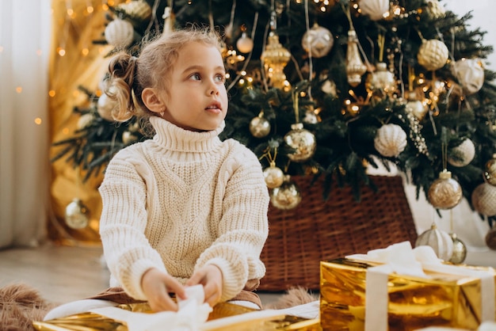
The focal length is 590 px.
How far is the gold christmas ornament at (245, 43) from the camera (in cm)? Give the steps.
Endpoints: (244, 32), (244, 53)
True size ~ 6.1 cm
Size in pixels = 53 - 32 = 21 px
Depth = focal length * true size / size in pixels = 590 * 6.1 / 21 = 171.4 cm
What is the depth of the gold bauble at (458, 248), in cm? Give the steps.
Endpoints: (455, 234), (455, 264)
True size ~ 8.5 cm
Size in pixels = 264 - 234 = 30 px
Depth = focal length * true size / size in pixels = 590 * 8.5 / 30 = 167.2 cm
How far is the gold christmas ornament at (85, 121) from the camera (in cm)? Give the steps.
Endpoints: (76, 127), (94, 116)
True size ~ 6.6 cm
Size in pixels = sqrt((94 - 76)**2 + (127 - 116)**2) = 21 px
Depth = focal length * true size / size in pixels = 590 * 6.6 / 21 = 185.4 cm
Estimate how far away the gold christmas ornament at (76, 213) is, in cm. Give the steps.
Endpoints: (76, 197), (76, 229)
True size ~ 11.1 cm
Size in pixels = 229 - 197 = 32 px
Depth = focal length * true size / size in pixels = 590 * 11.1 / 32 = 204.7 cm
